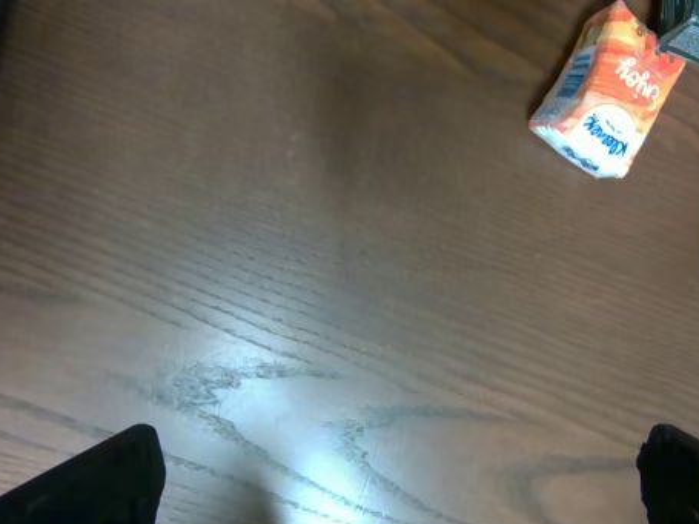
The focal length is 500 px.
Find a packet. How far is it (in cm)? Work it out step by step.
Pixel: (596, 114)
Edge pixels: (566, 64), (655, 116)
Apparent span = √((655 − 566)² + (116 − 64)²) = 103 px
Real span ≈ 5.2 cm
Depth = focal length × real span ÷ apparent span = 500 × 5.2 ÷ 103 = 25.2 cm
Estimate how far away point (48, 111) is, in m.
0.25
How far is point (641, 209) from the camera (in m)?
0.29
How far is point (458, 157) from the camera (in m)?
0.28
